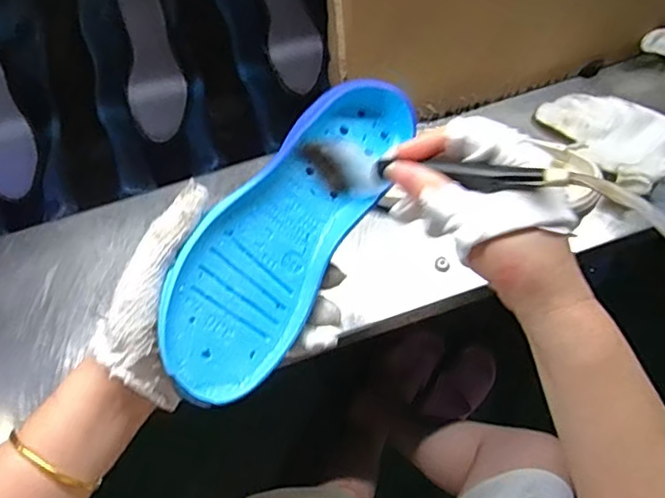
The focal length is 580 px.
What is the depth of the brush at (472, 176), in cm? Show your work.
Edge pixels: (298, 149), (564, 184)
Physical span across the view ≈ 15.6 cm
Apparent span = √((564 - 298)² + (184 - 149)²) = 268 px
Depth = focal length · physical span / apparent span = 580 · 15.6 / 268 = 33.8 cm
